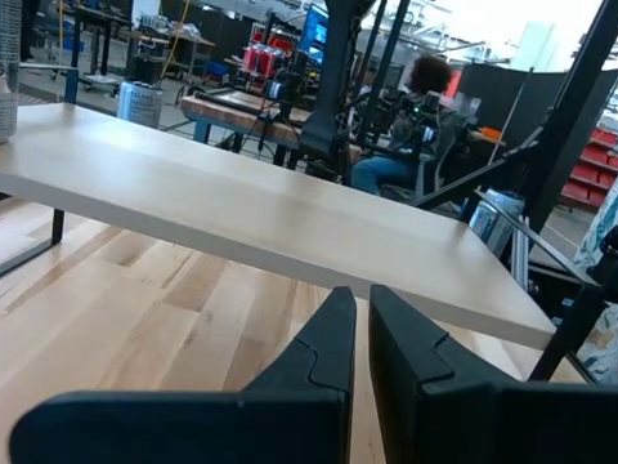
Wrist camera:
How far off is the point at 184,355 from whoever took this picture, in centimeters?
Maybe 35.0 cm.
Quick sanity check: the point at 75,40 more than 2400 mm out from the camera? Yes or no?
Yes
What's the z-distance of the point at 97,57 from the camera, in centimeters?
It's about 544.4 cm away.
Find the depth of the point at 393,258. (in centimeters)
26.4 cm, roughly.
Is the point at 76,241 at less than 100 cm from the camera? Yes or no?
Yes
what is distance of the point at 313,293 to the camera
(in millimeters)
It's about 501 mm away.
